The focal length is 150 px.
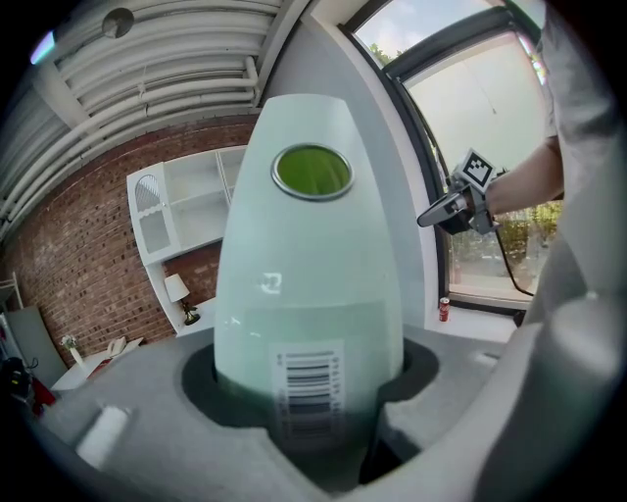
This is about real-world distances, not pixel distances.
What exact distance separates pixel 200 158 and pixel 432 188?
1495mm

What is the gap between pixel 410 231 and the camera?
586mm

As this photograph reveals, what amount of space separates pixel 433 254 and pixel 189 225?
1.661m

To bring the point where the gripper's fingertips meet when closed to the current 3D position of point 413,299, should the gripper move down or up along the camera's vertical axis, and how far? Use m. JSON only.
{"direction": "down", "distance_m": 0.209}

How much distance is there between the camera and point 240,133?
3.858 feet

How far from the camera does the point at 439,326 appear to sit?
2.105 feet

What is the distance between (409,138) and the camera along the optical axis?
59.2cm

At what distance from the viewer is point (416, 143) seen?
22.72 inches

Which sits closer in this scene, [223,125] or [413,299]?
[413,299]

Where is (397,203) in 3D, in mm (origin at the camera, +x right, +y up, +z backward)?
(375, 203, -595)

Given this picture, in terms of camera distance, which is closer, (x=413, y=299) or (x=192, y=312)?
(x=413, y=299)

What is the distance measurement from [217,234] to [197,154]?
2.074ft

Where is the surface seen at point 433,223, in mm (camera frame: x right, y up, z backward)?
(252, 54, -258)

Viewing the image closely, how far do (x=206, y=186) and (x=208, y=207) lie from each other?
181 mm

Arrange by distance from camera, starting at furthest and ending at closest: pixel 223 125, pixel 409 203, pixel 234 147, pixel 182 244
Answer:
pixel 223 125
pixel 234 147
pixel 182 244
pixel 409 203

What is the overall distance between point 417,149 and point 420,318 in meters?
0.889

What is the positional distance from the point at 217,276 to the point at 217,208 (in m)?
0.573

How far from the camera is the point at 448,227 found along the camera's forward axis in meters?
0.267

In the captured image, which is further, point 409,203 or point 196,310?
point 196,310

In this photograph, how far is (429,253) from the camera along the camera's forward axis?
2.076 ft

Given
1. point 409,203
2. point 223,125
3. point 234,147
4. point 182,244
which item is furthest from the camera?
point 223,125

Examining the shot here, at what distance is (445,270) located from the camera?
0.691 metres

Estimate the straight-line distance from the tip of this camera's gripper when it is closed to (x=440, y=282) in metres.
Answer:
0.995

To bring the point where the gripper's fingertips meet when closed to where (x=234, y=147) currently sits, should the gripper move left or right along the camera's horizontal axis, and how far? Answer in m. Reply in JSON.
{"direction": "left", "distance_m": 0.602}

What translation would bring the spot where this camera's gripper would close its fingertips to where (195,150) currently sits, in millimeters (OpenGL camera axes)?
(-1069, 943, -870)

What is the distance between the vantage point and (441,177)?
1.902ft

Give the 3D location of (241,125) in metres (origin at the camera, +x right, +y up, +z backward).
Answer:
(-0.733, 1.272, -1.169)
